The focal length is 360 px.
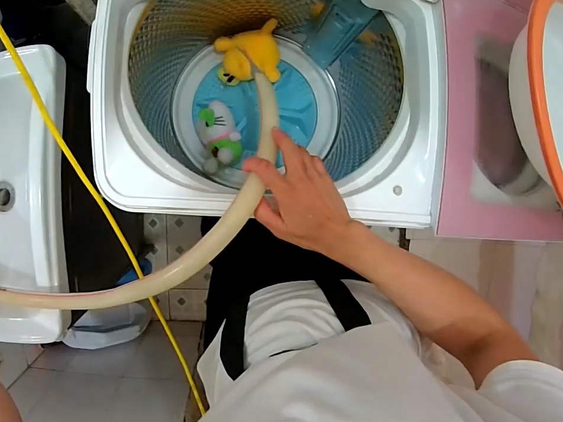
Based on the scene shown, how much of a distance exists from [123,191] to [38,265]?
0.205m

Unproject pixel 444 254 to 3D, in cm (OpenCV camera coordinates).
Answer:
(68.3, 15.6, 140.8)

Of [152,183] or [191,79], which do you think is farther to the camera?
[191,79]

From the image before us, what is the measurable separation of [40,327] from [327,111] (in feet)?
2.747

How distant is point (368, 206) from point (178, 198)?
9.68 inches

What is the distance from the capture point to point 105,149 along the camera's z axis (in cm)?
41.3

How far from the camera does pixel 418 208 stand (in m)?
0.474

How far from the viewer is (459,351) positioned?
0.338 m

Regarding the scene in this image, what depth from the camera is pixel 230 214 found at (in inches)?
15.93

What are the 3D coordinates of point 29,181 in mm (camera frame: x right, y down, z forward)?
(-373, -61, 453)

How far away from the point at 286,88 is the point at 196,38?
0.260 meters

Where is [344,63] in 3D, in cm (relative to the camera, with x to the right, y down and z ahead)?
(15.2, -34.9, 79.6)

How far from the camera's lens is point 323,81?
3.081 feet

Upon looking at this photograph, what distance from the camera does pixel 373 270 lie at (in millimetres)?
390

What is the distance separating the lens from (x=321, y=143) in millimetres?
971

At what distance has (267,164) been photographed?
403mm

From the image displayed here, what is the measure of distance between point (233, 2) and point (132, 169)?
0.481 metres

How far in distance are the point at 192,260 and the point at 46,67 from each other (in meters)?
0.379

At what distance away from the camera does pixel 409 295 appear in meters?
0.366
